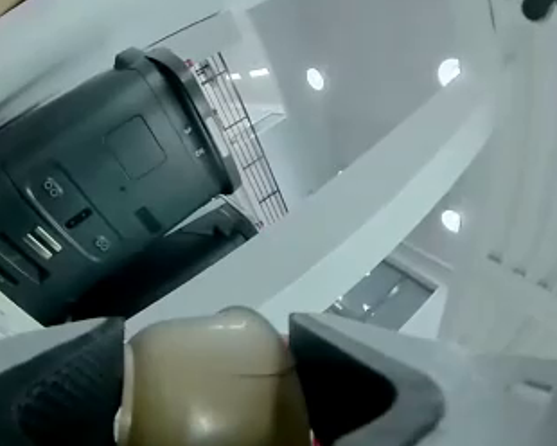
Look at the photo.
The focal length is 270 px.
How far are the surface at (137, 36) and the surface at (277, 0) from each other? A rough figure will do. Answer: It's about 14 feet.
Which is further into the scene, the surface at (191, 42) or the surface at (277, 0)? Answer: The surface at (277, 0) is more distant.
What's the range from the camera to the surface at (356, 108)? A rough figure will do. Answer: The camera is 16 feet from the surface at (356, 108).
Checking: how far is the surface at (309, 168) from my camera right now? A rough figure will do. Answer: That's 20 feet.
please estimate depth for the surface at (148, 263)
A rough figure will do. Answer: Somewhere near 4 feet.
What's the 3D distance the surface at (142, 231) to the surface at (356, 108)? A rough figure will do. Answer: The distance is about 16 feet.
Need to know if the surface at (137, 36) is further from the camera than the surface at (142, 231). Answer yes or no. Answer: yes
Can you estimate how far the surface at (309, 168) is from the surface at (148, 263)? A rough figure will do. Answer: Roughly 18 feet in a straight line.
